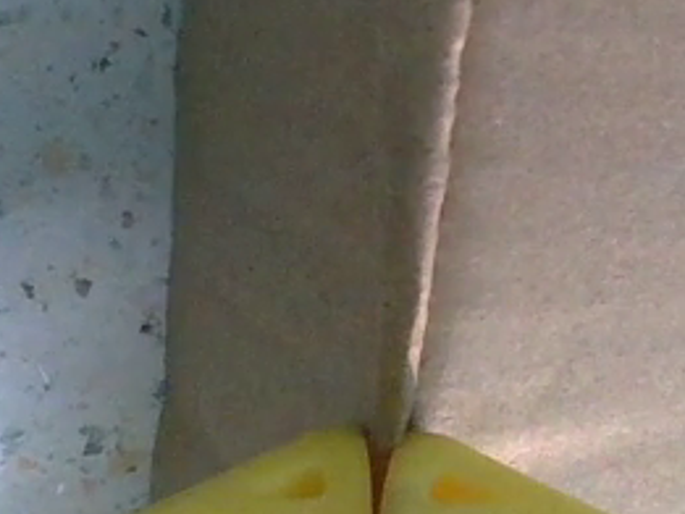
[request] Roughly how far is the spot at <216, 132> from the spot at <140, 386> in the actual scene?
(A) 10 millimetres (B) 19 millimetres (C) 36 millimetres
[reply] (C) 36 millimetres
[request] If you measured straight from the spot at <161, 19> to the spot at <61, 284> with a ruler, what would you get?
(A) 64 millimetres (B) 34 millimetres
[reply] (B) 34 millimetres
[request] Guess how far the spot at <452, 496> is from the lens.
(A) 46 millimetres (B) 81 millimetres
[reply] (B) 81 millimetres
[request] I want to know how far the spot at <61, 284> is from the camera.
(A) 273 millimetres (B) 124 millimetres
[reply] (B) 124 millimetres
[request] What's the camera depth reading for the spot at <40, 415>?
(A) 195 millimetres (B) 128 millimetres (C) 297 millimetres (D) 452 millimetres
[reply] (B) 128 millimetres
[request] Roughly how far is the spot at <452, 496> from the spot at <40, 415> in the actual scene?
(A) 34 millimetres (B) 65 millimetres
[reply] (B) 65 millimetres
